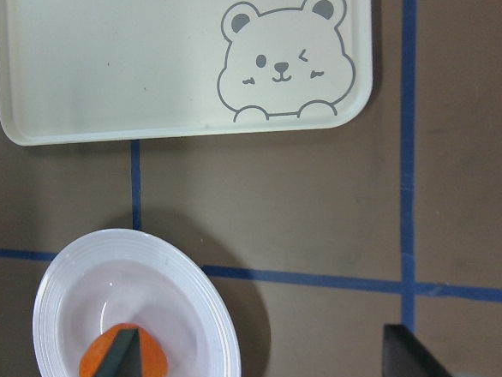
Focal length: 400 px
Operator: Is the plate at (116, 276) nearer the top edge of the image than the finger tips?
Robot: yes
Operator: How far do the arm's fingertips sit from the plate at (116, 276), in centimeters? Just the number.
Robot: 25.3
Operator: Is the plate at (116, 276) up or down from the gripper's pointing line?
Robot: down
